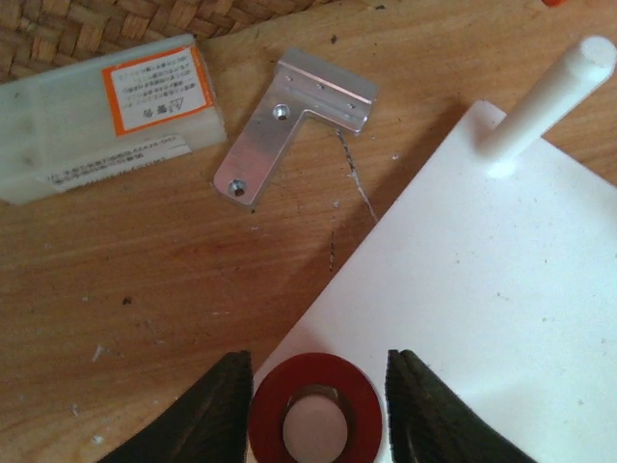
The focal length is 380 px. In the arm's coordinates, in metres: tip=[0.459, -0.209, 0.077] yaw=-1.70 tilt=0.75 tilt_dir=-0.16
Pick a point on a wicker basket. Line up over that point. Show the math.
Wicker basket: pixel (45, 34)
Going straight down, the gripper lands at: (317, 368)
Offset right in the image ~ -0.107 m
Offset up in the image ~ 0.124 m
Image right, in the arm's axes = (cos(yaw), sin(yaw)) = (cos(-1.70), sin(-1.70)) = (-0.129, -0.992)
Image up, in the arm's axes = (-sin(yaw), cos(yaw)) = (0.992, -0.129)
Move = offset right * image right + offset up * image up = -0.107 * (-0.129, -0.992) + 0.124 * (0.992, -0.129) = (0.137, 0.090) m
Target = tip + move = (0.459, -0.209) + (0.137, 0.090) = (0.596, -0.119) m
Length of the move = sqrt(0.137**2 + 0.090**2) = 0.164 m
Already lined up (within 0.02 m)? 0.164 >= 0.02, so no
